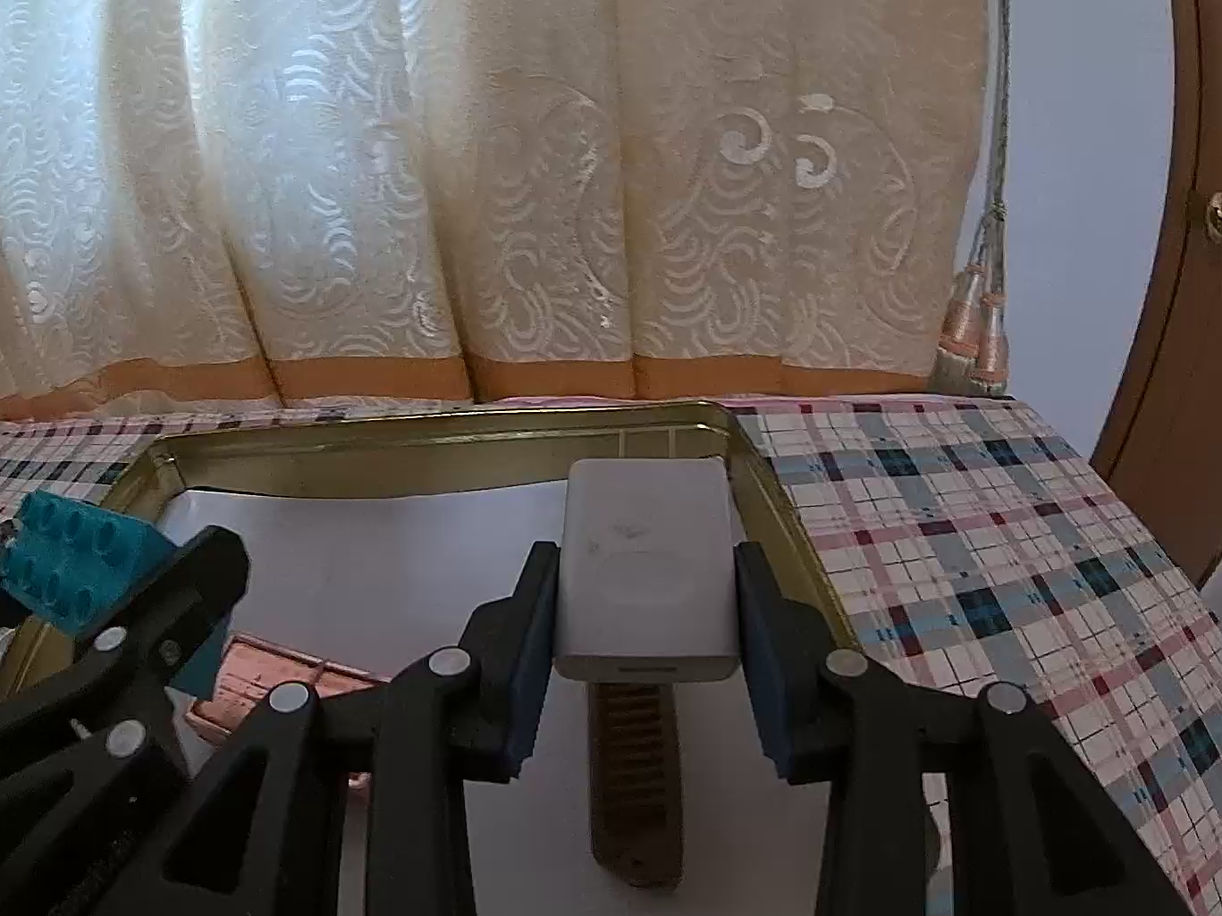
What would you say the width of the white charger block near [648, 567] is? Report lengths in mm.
I'd estimate 35 millimeters.
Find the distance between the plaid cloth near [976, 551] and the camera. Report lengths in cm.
Maybe 21.9 centimeters.
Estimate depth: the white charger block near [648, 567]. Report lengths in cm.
The white charger block near [648, 567] sits about 10.7 centimeters away.
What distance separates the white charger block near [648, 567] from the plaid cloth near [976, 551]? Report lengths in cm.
About 19.5 centimeters, straight-line.
